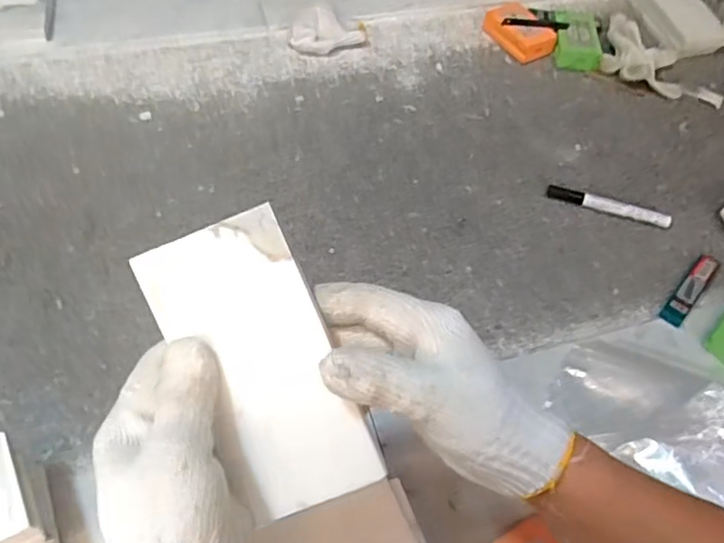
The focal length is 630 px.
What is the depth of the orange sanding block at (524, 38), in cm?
90.1
